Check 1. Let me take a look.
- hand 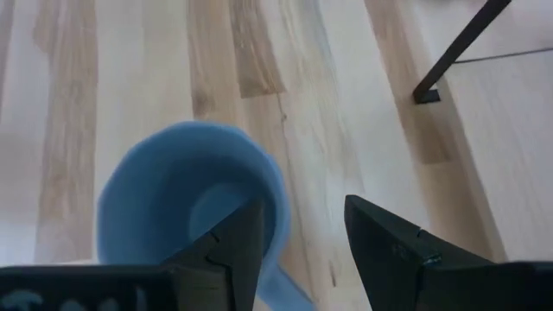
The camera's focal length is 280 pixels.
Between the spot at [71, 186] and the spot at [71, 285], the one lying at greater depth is the spot at [71, 186].
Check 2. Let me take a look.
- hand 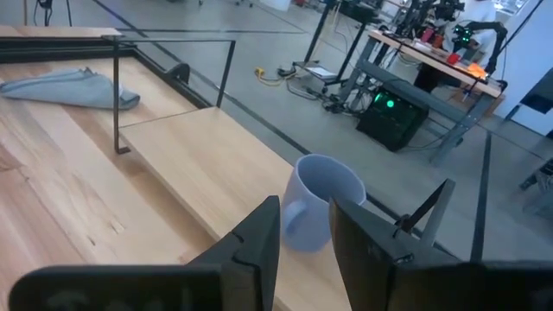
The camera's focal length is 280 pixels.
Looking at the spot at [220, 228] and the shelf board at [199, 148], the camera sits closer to the spot at [220, 228].
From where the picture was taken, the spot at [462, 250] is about 1897 millimetres away.
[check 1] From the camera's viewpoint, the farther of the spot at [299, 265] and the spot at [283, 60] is the spot at [283, 60].
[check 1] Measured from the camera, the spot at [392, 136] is 233 millimetres away.
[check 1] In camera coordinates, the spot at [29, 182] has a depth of 236 millimetres.
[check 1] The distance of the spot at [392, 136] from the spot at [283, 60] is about 118 millimetres.
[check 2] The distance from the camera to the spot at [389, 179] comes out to 2310 millimetres.
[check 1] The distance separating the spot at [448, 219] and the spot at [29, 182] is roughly 342 millimetres.
